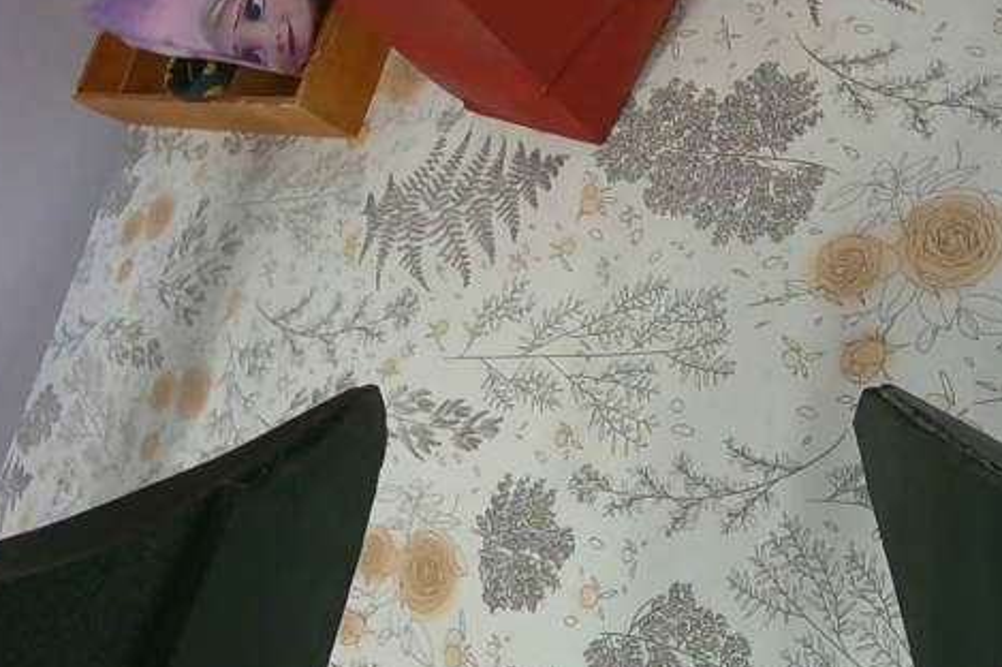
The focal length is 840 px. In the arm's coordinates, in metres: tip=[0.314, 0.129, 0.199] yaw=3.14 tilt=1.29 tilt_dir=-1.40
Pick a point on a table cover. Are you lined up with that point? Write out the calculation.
Table cover: at (639, 417)
Going straight down, the gripper lands at: (913, 512)
Gap right in the image ≈ -0.115 m
Gap up in the image ≈ 0.049 m
Image right, in the arm's axes = (cos(yaw), sin(yaw)) = (cos(3.14), sin(3.14)) = (-1.000, 0.002)
Image up, in the arm's axes = (-sin(yaw), cos(yaw)) = (-0.002, -1.000)
Move = gap right × image right + gap up × image up = -0.115 × (-1.000, 0.002) + 0.049 × (-0.002, -1.000) = (0.115, -0.049) m
Target = tip + move = (0.314, 0.129) + (0.115, -0.049) = (0.429, 0.080) m
Distance to move = √(0.115² + (-0.049)²) = 0.125 m
Lined up (within 0.02 m)? 0.125 ≥ 0.02, so no
